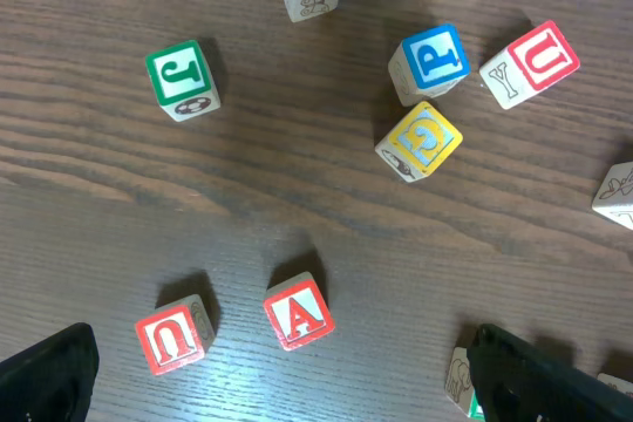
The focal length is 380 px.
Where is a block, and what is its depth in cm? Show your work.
Pixel: (538, 59)
Edges: (513, 42), (544, 89)
Span in the image = √((544 - 513)² + (89 - 42)²) = 56 px
Actual span ≈ 3.0 cm
Distance = focal length · actual span / span in the image = 380 · 3.0 / 56 = 20.4 cm
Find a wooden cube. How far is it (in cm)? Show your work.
Pixel: (176, 332)
Edges: (142, 348), (208, 322)
Span in the image = √((208 - 142)² + (348 - 322)²) = 71 px
Actual span ≈ 3.7 cm
Distance = focal length · actual span / span in the image = 380 · 3.7 / 71 = 19.8 cm
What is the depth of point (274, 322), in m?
0.198
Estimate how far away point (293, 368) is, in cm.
22.7
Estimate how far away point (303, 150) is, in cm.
23.1
